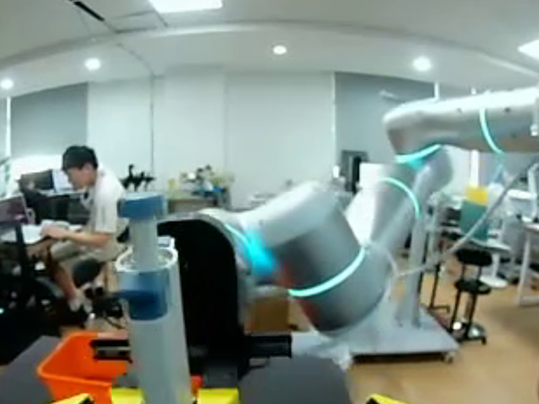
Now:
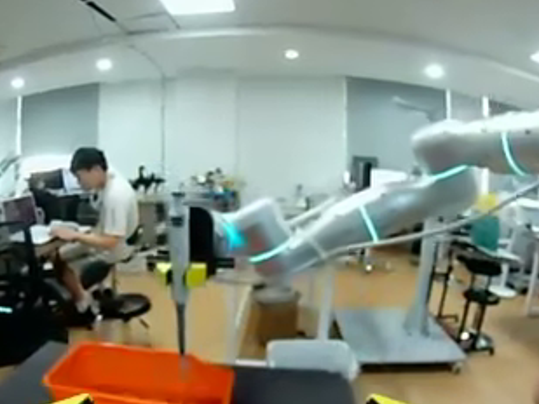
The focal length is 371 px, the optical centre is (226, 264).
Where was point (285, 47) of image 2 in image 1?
[273, 43]
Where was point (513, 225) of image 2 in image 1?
[503, 216]
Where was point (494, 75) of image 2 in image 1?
[482, 67]
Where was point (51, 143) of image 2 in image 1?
[41, 143]
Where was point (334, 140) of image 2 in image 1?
[322, 134]
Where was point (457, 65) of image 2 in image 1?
[445, 57]
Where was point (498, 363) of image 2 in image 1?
[490, 352]
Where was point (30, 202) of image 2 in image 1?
[21, 203]
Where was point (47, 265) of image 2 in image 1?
[39, 265]
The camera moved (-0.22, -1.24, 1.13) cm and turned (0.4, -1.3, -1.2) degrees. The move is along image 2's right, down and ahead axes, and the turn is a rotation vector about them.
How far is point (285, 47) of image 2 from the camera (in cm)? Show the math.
Same point in image 1: (273, 43)
Lens distortion: too large to triangulate
Depth ≈ 362.7 cm
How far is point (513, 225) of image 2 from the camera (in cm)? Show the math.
Same point in image 1: (503, 216)
Lens distortion: too large to triangulate
Depth ≈ 310.0 cm
